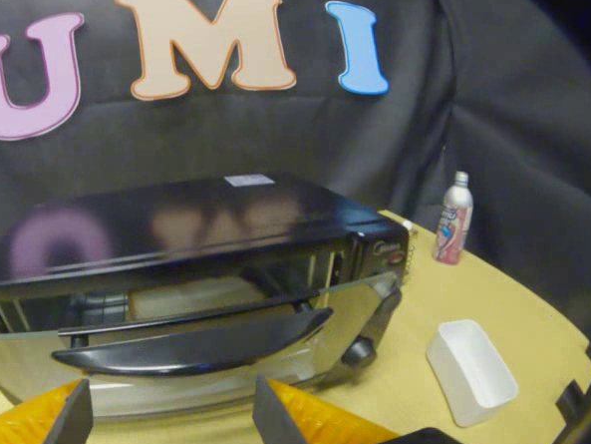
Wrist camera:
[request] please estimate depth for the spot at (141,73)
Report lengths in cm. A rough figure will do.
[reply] Roughly 52 cm from the viewpoint.
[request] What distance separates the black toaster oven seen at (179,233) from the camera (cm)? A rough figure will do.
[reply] Maybe 21 cm.
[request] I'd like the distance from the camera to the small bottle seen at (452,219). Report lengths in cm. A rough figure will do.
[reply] Maybe 61 cm.
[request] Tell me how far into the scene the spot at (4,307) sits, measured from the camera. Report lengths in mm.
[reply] I'd estimate 138 mm.
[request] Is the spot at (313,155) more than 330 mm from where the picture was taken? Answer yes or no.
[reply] yes
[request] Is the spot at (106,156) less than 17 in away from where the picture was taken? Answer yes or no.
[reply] no
